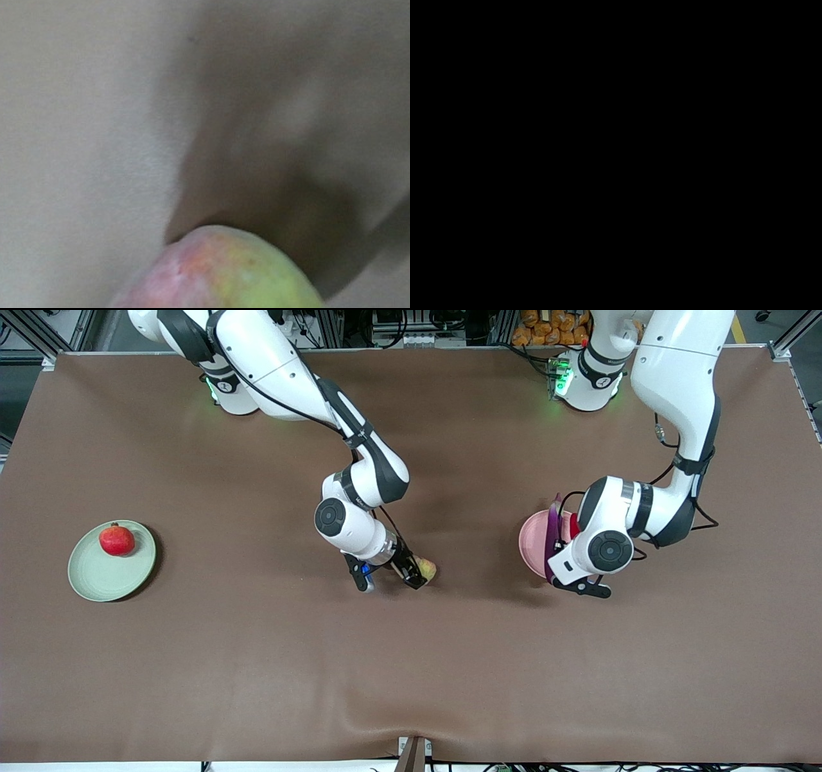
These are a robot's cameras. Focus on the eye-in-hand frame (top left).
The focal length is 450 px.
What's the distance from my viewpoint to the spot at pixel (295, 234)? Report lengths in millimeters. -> Maybe 158 mm.
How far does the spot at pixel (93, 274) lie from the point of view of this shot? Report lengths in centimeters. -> Somewhere near 19.8 cm.
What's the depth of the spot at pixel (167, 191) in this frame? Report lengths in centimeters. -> Maybe 16.7 cm.
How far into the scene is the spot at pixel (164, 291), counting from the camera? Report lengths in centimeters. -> I'd say 13.5 cm.
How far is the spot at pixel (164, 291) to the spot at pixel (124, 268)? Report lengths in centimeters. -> Looks like 6.1 cm.
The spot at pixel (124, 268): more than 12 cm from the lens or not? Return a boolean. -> true
